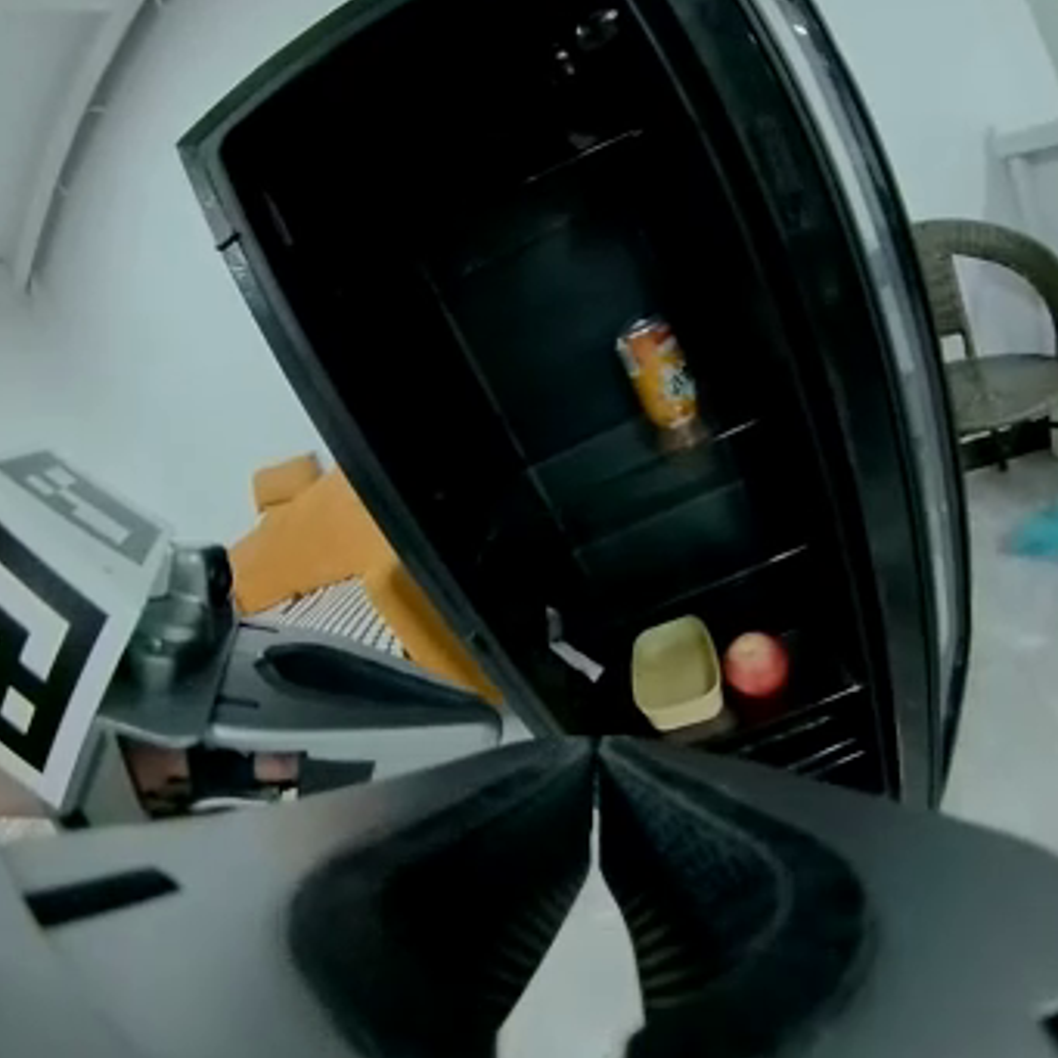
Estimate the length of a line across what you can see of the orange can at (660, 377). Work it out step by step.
True size ≈ 12.4 cm
Endpoints: (633, 322), (685, 425)
Size in the image = √((685 − 633)² + (425 − 322)²) = 115 px
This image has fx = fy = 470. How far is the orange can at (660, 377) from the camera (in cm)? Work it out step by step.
Depth = focal length × true size ÷ size in the image = 470 × 12.4 ÷ 115 = 50.7 cm
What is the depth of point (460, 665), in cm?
91.9
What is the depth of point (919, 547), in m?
0.309
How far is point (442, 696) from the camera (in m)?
0.172
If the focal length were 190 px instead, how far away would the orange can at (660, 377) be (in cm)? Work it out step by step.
Depth = focal length × true size ÷ size in the image = 190 × 12.4 ÷ 115 = 20.5 cm
